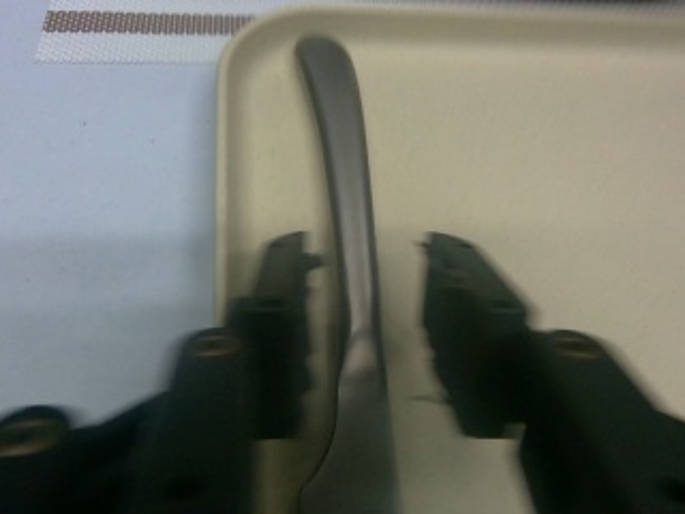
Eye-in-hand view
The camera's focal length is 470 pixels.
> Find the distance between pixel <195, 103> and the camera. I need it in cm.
It's roughly 14.8 centimeters from the lens.
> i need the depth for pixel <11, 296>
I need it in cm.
Estimated at 11.1 centimeters.
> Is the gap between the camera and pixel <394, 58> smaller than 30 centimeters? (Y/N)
Y.
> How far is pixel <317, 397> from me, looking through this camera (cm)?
Roughly 10.8 centimeters.
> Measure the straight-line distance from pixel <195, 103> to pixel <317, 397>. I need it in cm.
10.0 centimeters
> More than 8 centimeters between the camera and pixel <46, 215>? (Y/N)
Y.
